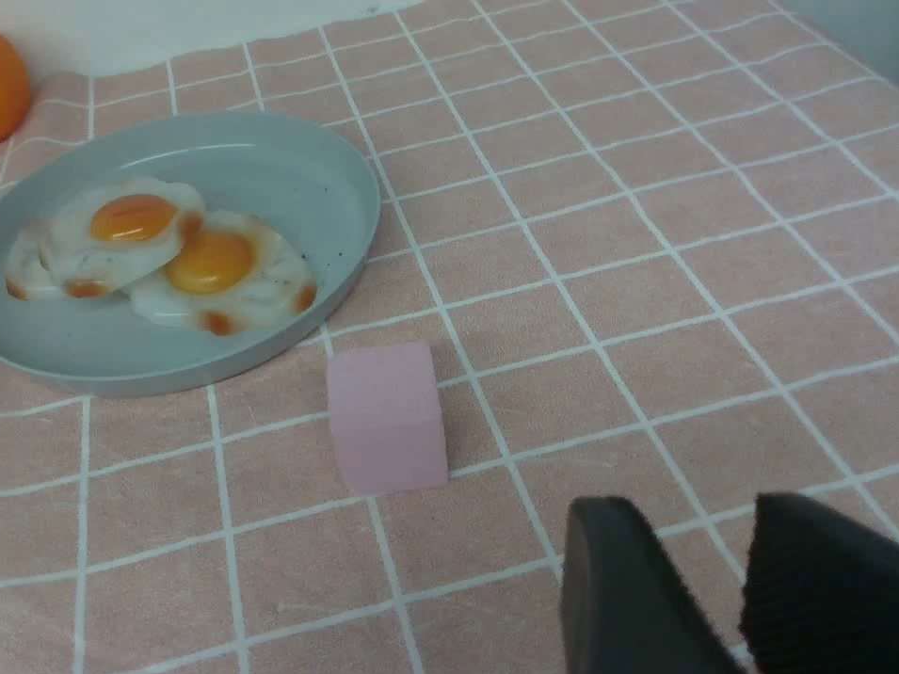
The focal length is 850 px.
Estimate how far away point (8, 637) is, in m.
0.264
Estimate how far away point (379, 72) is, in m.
0.484
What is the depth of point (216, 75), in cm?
50.6
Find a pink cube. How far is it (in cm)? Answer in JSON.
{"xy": [387, 415], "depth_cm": 26.5}
